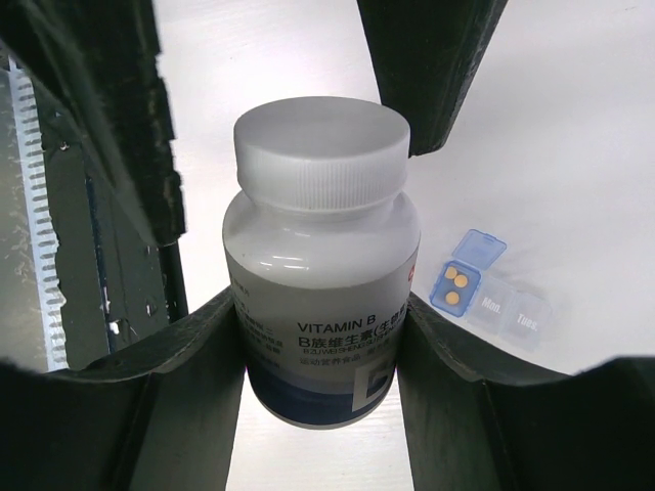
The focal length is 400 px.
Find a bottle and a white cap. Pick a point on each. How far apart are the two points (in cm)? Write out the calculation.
Bottle: at (321, 232), depth ≈ 8.3 cm
White cap: at (312, 153), depth ≈ 7.5 cm
Gap across the image ≈ 1.5 cm
Depth gap = 8.3 − 7.5 = 0.8 cm
Straight-line distance = √(gap across the image² + depth gap²) = √(1.5² + 0.8²) = 1.7 cm
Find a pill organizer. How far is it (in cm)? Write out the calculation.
Pixel: (489, 304)
Opposite edges: (445, 262), (550, 314)
Apparent size = √((550 − 445)² + (314 − 262)²) = 117 px
Actual size ≈ 8.6 cm
Distance from the camera = focal length × actual size / apparent size = 400 × 8.6 / 117 = 29.4 cm
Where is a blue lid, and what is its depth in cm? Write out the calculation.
Pixel: (478, 250)
Opposite edges: (461, 240), (497, 258)
Apparent size = √((497 − 461)² + (258 − 240)²) = 40 px
Actual size ≈ 2.8 cm
Distance from the camera = focal length × actual size / apparent size = 400 × 2.8 / 40 = 28.0 cm
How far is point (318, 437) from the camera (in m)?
0.34
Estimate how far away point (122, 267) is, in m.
0.37
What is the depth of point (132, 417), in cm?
6.2
